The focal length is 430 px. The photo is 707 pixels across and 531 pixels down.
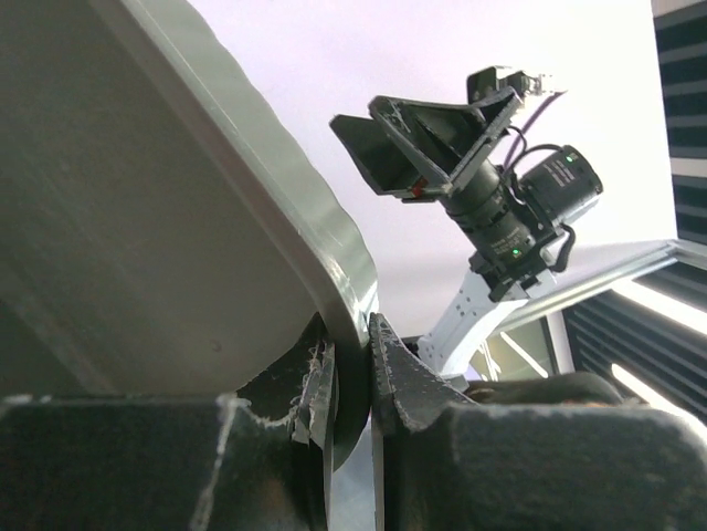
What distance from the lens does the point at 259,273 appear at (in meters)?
0.166

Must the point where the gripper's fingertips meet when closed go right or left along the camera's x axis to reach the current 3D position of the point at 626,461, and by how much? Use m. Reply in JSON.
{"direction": "right", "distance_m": 0.020}

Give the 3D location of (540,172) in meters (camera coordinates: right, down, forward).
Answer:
(0.169, -0.088, 0.389)

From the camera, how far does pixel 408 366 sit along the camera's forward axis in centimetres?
9.5

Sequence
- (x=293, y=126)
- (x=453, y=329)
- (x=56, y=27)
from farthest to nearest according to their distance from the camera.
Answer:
(x=293, y=126) > (x=453, y=329) > (x=56, y=27)

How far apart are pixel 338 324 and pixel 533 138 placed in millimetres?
772

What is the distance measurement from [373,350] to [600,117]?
85.4 centimetres

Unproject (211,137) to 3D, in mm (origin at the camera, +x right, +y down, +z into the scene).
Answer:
(-35, -32, 106)

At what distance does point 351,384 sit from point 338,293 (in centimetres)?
2.5

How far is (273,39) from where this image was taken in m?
0.657

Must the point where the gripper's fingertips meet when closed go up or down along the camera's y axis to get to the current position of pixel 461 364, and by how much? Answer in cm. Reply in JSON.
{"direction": "down", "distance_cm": 11.5}

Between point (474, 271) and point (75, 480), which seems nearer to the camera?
point (75, 480)

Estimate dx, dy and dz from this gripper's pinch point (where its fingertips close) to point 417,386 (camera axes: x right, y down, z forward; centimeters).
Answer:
(1.2, 0.4, -6.6)

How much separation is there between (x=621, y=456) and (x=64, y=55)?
0.197 metres

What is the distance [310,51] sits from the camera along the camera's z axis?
671 mm

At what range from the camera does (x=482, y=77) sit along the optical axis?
40.9cm

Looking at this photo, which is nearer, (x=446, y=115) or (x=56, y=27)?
(x=56, y=27)

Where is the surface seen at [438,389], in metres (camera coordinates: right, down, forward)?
(0.016, 0.023, 0.082)

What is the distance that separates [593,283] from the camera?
32.49 inches

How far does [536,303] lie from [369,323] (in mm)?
779

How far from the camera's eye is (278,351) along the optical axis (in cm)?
17.0

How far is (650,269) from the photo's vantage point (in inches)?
32.79

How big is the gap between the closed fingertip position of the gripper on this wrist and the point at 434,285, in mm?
698

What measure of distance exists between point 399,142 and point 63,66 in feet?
0.709

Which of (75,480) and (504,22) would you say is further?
(504,22)

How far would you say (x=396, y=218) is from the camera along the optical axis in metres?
0.777

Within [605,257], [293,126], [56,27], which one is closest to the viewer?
[56,27]
